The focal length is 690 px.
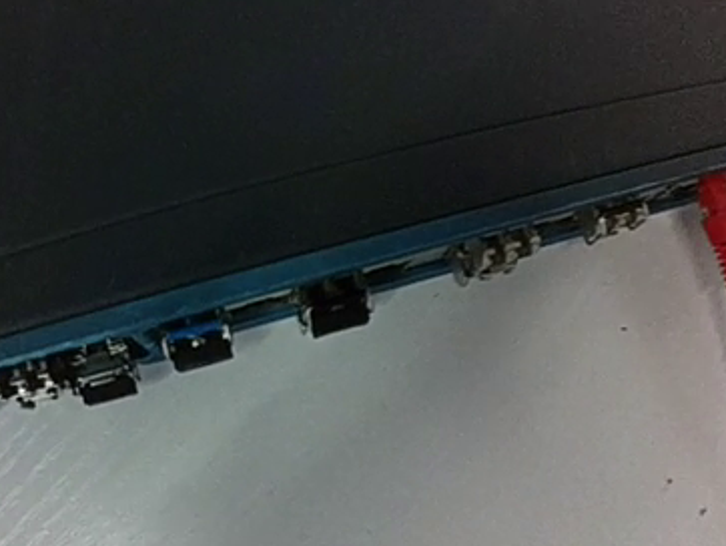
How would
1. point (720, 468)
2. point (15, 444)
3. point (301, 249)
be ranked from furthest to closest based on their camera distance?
point (720, 468)
point (15, 444)
point (301, 249)

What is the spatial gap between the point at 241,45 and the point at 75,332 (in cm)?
6.9

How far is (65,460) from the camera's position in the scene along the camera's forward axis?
15.2cm

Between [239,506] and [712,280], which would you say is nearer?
[239,506]

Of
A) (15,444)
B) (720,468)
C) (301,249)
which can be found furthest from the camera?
(720,468)

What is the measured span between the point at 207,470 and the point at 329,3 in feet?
0.367

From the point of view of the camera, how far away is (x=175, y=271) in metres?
0.126

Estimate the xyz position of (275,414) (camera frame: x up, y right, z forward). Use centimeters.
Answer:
(-3.4, -2.1, 16.2)

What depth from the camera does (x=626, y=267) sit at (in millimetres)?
184

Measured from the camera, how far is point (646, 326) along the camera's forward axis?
7.09 inches

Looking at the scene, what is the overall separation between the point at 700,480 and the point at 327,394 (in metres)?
0.107

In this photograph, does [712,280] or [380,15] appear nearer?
[380,15]

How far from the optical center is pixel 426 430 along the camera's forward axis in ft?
0.543

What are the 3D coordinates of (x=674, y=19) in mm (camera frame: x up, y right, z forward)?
(64, 81, 157)

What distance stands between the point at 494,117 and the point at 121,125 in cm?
7.8

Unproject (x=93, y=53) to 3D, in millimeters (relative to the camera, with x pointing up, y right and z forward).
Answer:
(48, -58, 137)

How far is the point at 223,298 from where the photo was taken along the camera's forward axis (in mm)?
126

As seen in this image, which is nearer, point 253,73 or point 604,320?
point 253,73

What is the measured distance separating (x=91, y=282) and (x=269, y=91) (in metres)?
0.053

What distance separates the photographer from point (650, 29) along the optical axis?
155mm

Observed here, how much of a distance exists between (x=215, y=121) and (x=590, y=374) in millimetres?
113

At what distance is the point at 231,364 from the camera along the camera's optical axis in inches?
6.45

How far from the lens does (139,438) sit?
156mm
